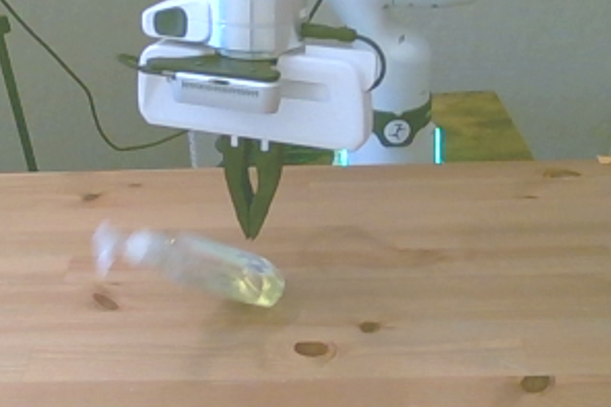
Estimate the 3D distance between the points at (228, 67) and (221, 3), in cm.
5.4
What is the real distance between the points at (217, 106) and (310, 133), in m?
0.08
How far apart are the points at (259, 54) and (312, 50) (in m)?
0.04
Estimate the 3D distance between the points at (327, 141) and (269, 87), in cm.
6.4
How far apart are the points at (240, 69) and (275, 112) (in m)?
0.05
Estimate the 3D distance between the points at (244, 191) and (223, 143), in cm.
4.6
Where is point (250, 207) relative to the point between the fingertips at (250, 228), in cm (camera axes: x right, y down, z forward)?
0.1, -1.8, -2.3
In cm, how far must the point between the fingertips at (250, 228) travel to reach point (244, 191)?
4.3
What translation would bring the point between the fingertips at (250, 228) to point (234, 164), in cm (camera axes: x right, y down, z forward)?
-1.3, -5.5, -3.6
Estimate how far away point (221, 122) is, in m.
0.68
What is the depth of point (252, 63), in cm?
63.2
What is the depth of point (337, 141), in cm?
64.8
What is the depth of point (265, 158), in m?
0.69
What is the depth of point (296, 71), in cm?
63.4
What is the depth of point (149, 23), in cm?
64.5
